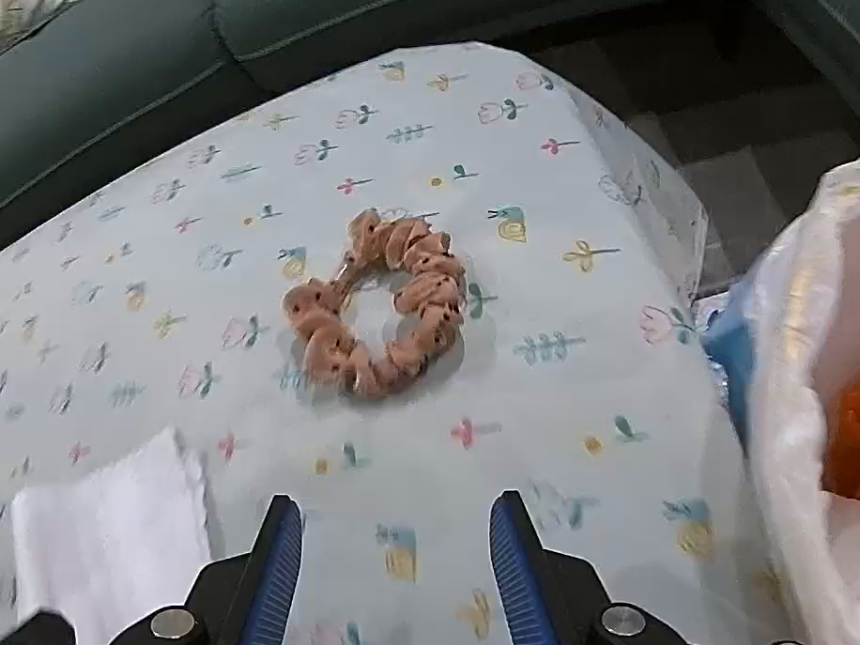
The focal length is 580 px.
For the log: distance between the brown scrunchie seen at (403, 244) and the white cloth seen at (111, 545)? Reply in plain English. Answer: About 18 cm, straight-line.
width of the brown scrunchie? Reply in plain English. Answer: roughly 7 cm
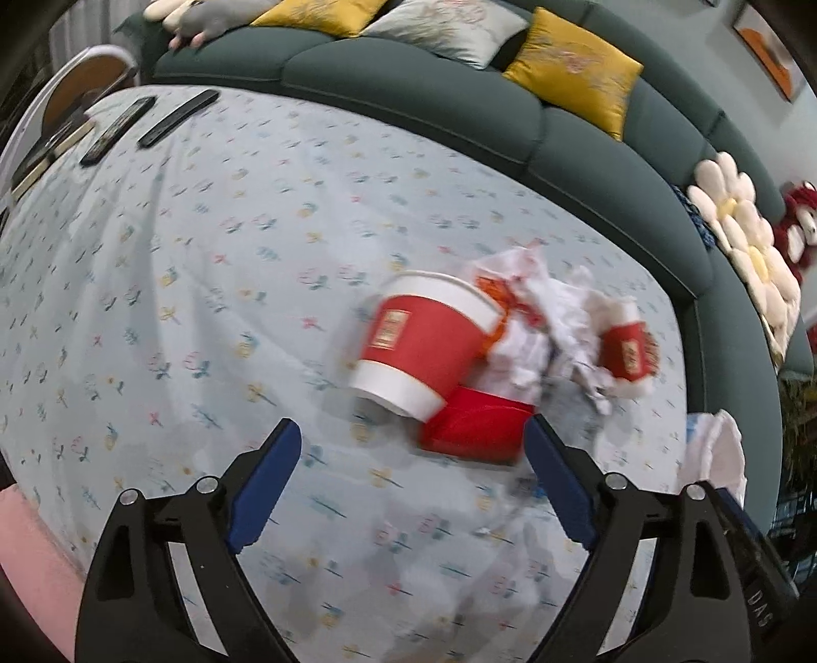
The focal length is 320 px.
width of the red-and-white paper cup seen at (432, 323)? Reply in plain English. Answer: roughly 7 cm
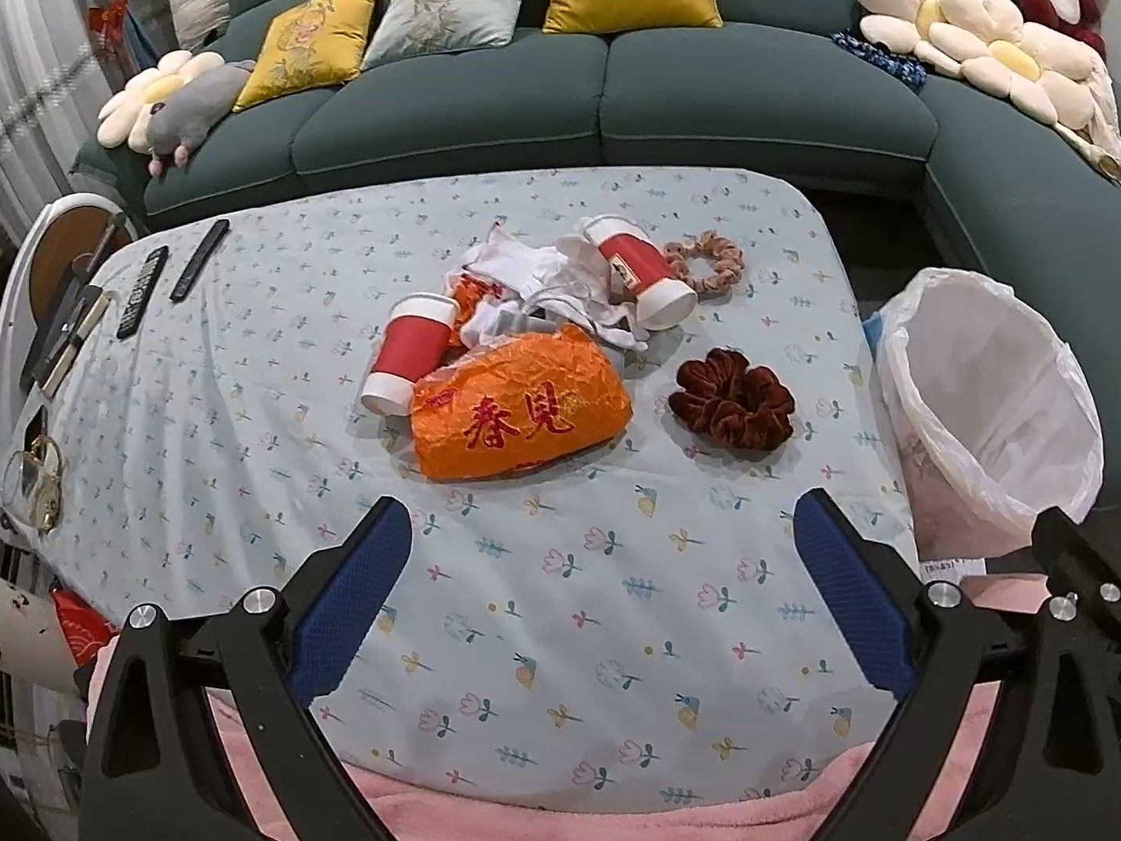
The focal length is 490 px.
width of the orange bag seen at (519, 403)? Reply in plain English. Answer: roughly 8 cm
